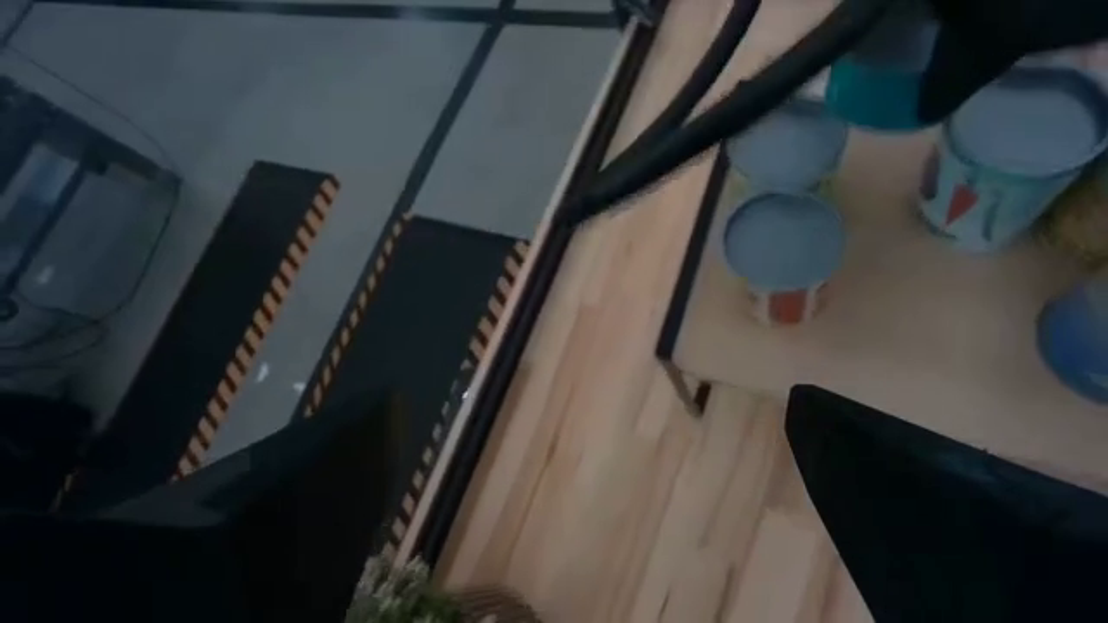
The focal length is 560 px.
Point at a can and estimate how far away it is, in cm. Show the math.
Pixel: (783, 231)
Opposite edges: (784, 192), (784, 324)
Apparent size = 324 - 192 = 132 px
True size ≈ 7.6 cm
Depth = focal length * true size / apparent size = 560 * 7.6 / 132 = 32.2 cm
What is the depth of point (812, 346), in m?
0.333
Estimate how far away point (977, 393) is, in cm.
29.6
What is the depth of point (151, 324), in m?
2.086
